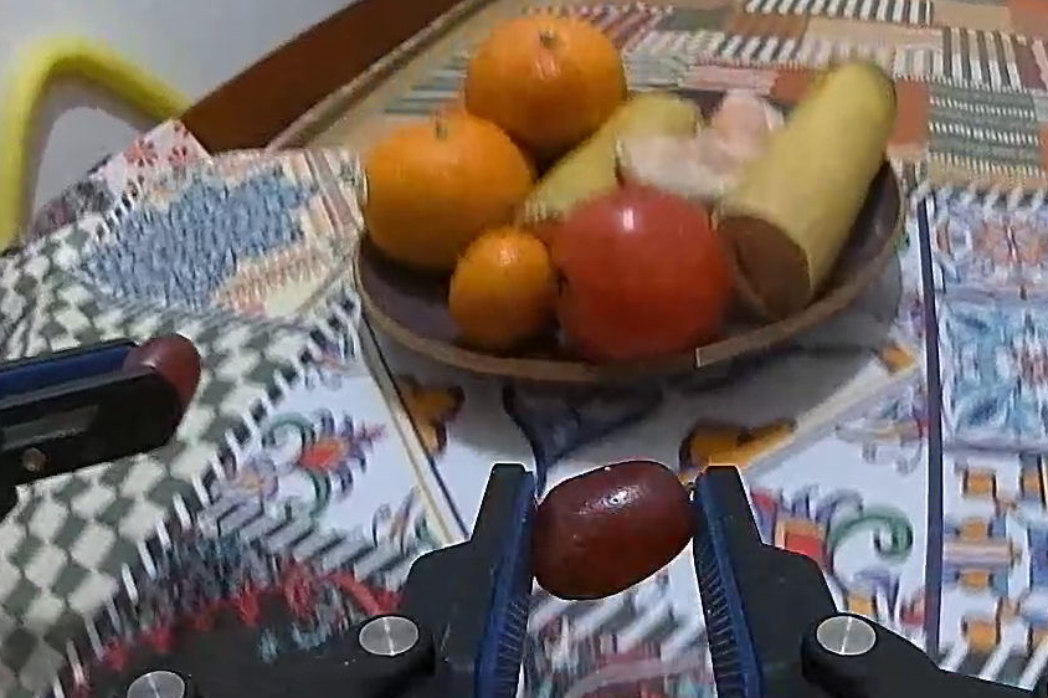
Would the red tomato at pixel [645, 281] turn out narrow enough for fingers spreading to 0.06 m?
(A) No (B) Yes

B

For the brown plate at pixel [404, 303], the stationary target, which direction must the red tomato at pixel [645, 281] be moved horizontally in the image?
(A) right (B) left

B

